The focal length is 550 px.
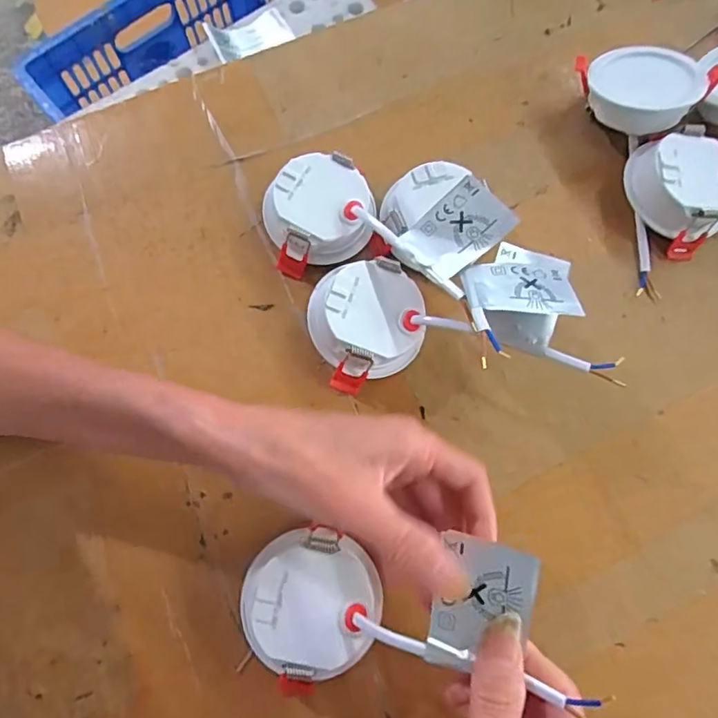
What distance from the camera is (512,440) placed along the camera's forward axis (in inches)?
12.75

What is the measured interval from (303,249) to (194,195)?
93mm

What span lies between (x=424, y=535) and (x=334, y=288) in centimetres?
15.0

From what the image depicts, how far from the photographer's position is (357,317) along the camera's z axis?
1.032 ft

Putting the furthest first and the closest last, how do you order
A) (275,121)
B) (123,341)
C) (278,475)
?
(275,121), (123,341), (278,475)

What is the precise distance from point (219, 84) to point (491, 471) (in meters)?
0.330

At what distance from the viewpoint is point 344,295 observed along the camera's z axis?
0.315 metres

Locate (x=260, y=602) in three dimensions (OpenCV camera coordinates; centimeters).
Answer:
(-4.8, 11.9, 26.8)

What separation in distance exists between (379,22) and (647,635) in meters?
0.443

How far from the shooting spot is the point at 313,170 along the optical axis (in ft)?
1.132

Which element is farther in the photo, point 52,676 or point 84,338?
point 84,338

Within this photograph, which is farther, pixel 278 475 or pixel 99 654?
pixel 99 654

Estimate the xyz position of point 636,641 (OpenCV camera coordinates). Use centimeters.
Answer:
(14.7, 15.0, 29.2)

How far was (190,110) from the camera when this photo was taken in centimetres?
39.5

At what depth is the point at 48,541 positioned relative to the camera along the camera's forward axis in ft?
1.008

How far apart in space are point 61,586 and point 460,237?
291 mm

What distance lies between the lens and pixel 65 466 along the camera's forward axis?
31.7cm

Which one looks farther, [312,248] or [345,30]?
[345,30]

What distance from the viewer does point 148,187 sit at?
0.378 meters

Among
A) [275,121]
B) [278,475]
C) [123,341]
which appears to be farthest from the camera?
[275,121]

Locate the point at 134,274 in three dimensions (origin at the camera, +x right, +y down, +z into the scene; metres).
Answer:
(-0.148, -0.056, 0.361)

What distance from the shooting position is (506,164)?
382 millimetres

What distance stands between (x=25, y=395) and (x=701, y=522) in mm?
361
